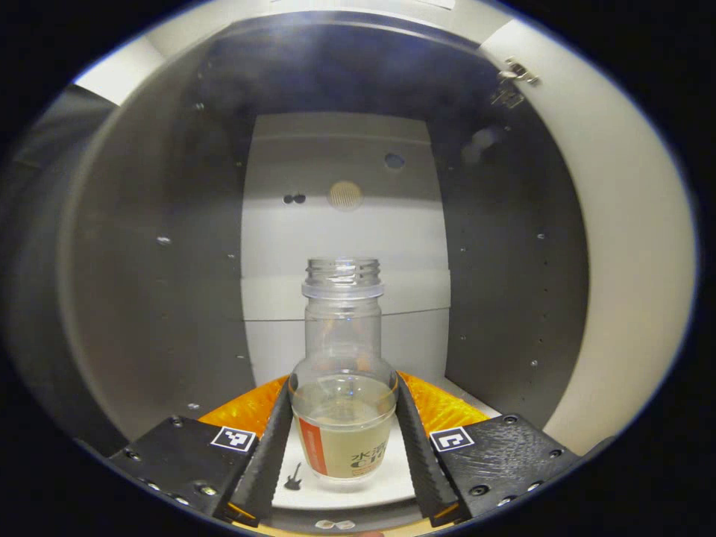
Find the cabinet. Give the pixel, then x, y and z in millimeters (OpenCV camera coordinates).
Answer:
[174,246], at (-148, -21, 151)

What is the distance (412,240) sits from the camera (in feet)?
1.276

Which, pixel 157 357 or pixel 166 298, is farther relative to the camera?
pixel 166 298

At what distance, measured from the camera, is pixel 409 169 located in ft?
1.313

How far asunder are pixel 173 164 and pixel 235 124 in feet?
0.605

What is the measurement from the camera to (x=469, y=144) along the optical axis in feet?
0.949

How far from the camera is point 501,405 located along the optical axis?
0.225m

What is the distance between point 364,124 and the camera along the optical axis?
0.393 meters

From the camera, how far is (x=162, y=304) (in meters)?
0.130

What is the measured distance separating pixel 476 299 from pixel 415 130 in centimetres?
39.1

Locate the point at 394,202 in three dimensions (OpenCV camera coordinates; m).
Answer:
(0.062, -0.128, 0.390)

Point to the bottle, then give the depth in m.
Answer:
[343,387], 0.099 m

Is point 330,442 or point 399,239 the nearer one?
point 330,442

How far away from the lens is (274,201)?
14.00 inches

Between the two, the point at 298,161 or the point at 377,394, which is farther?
the point at 298,161

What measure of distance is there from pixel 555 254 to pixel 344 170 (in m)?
0.346

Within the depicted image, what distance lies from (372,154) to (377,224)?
0.156 meters

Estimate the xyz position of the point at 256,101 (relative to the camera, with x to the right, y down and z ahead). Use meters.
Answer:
(-0.178, -0.343, 0.299)

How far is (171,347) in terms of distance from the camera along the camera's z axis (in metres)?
0.131
